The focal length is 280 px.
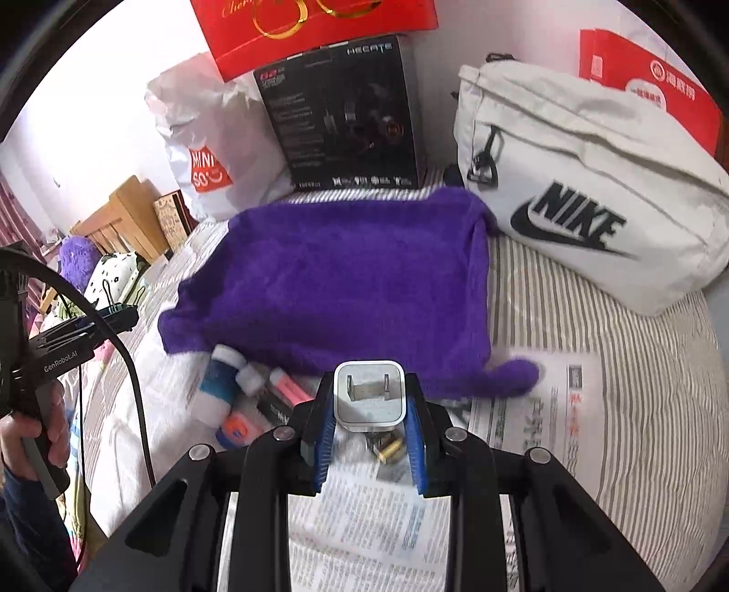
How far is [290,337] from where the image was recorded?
0.872 ft

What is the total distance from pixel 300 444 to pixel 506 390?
156 mm

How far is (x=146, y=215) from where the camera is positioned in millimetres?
665

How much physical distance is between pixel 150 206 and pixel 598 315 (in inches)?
44.19

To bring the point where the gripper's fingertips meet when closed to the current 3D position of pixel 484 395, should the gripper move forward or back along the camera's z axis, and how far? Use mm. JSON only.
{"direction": "forward", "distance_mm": 48}

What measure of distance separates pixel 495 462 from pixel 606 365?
21.4cm

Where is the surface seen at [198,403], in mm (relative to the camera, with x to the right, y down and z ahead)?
(-154, 83, 206)

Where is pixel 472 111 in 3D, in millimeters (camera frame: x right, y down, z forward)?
(107, -209, 226)

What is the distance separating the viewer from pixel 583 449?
0.149 metres

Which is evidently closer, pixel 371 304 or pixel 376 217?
pixel 371 304

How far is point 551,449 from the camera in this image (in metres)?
0.159

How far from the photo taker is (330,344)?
252 mm

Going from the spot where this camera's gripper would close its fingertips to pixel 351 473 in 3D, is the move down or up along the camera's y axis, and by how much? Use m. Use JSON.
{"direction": "down", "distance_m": 0.086}

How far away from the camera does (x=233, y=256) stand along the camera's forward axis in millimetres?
349

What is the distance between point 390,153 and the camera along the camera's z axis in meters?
0.346

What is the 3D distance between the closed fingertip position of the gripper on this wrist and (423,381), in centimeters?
6.6

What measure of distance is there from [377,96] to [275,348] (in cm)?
31.7

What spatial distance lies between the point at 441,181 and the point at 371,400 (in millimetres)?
394

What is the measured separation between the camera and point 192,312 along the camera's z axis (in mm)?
288

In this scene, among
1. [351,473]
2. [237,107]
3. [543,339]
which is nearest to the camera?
[351,473]

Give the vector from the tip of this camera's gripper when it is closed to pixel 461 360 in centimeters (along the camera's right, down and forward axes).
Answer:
(6.2, -0.1, 5.7)

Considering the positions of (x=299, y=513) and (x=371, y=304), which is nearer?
(x=299, y=513)

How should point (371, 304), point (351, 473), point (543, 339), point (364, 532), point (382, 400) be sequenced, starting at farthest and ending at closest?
1. point (371, 304)
2. point (543, 339)
3. point (351, 473)
4. point (364, 532)
5. point (382, 400)

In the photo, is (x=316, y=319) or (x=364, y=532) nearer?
(x=364, y=532)

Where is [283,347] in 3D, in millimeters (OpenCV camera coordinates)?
(-71, 30, 219)

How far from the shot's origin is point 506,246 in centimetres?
29.0

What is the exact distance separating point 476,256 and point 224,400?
0.267 m
